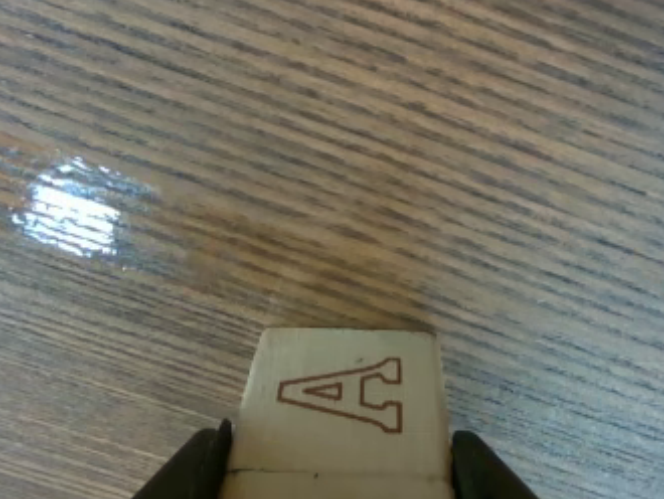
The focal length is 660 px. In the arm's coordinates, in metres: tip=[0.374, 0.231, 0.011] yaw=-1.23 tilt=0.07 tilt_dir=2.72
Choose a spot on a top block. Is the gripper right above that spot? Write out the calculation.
Top block: pixel (341, 415)
Where the gripper would land: (343, 366)
Error right in the image ≈ 0.000 m
Error up in the image ≈ 0.009 m, ignoring height (the point only appears below the landing spot because of the viewpoint)
Image right, in the arm's axes = (cos(yaw), sin(yaw)) = (cos(-1.23), sin(-1.23)) = (0.334, -0.942)
Image up, in the arm's axes = (-sin(yaw), cos(yaw)) = (0.942, 0.334)
Move = error right * image right + error up * image up = 0.000 * (0.334, -0.942) + 0.009 * (0.942, 0.334) = (0.008, 0.003) m
Goal = tip + move = (0.374, 0.231) + (0.008, 0.003) = (0.382, 0.234) m
Distance to move = sqrt(0.008^2 + 0.003^2) = 0.009 m
Lined up (within 0.02 m)? 0.009 < 0.02, so yes
